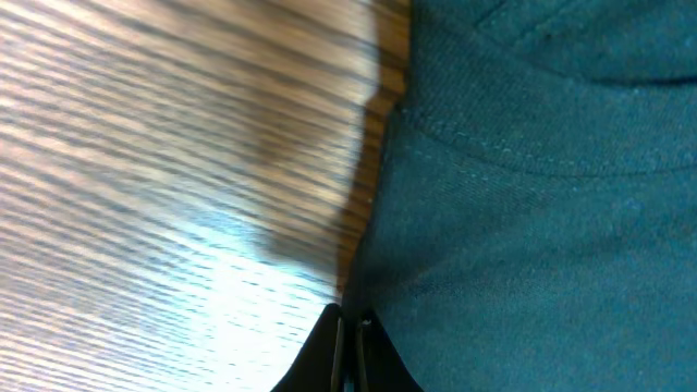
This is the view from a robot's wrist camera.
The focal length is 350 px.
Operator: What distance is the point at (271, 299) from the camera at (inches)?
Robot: Maybe 4.0 in.
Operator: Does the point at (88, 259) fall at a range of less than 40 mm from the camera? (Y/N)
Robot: N
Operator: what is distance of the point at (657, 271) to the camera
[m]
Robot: Around 0.100 m.
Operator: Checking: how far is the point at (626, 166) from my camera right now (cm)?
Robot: Somewhere near 8.7 cm.
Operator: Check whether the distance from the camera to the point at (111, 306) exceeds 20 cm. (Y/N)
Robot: N
